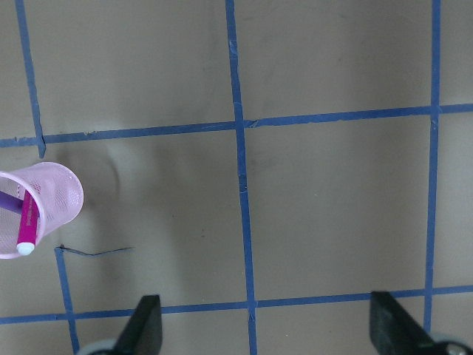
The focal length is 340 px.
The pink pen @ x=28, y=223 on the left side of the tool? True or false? True.
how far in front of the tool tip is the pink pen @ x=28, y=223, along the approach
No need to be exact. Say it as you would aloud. Nineteen centimetres.
